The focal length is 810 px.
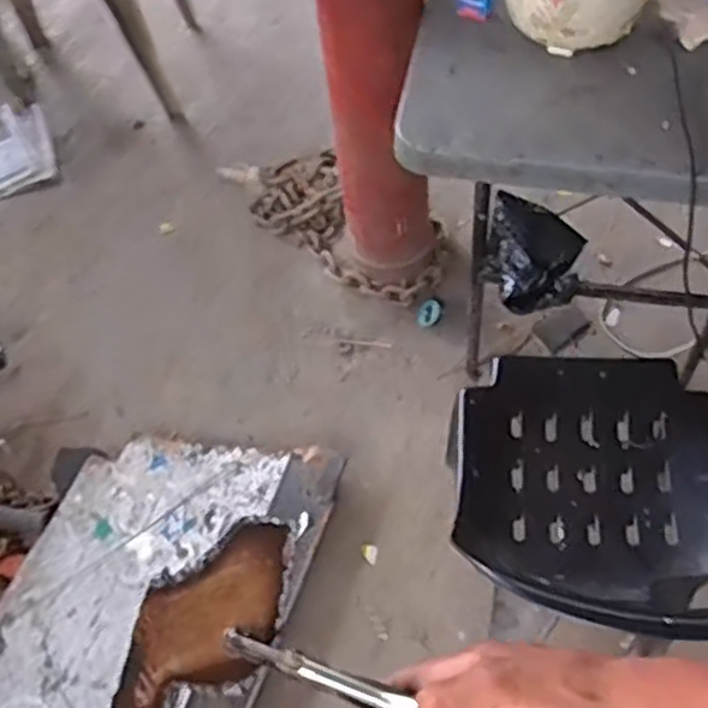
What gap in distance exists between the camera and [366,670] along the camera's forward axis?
140.7cm

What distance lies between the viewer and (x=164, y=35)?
2404 mm

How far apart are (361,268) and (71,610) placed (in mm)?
860

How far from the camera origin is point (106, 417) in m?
1.692

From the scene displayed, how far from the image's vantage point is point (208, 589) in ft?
1.799

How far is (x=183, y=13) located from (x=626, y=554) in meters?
2.003

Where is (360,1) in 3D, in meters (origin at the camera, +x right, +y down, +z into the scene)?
(0.011, -0.506, 1.169)

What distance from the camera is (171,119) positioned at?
2155 mm

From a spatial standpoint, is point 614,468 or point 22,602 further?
point 22,602

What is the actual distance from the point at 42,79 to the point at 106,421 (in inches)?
44.80

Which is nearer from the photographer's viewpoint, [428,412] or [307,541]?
[307,541]

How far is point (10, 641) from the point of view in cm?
143.5

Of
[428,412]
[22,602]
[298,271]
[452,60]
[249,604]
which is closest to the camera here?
[249,604]

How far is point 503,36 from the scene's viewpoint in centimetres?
116.0

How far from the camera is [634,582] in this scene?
103.7 centimetres

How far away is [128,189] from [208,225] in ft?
0.804

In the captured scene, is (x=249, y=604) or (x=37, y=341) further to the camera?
(x=37, y=341)

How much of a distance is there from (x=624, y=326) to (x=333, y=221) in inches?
27.33

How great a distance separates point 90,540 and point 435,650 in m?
0.660

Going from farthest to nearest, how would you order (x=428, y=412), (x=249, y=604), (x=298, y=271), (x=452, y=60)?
(x=298, y=271)
(x=428, y=412)
(x=452, y=60)
(x=249, y=604)

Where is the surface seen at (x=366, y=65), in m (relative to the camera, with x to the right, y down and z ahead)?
(0.021, -0.450, 1.268)

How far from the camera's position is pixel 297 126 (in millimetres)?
2191

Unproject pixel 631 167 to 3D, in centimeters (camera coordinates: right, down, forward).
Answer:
(35.2, -23.6, 99.8)
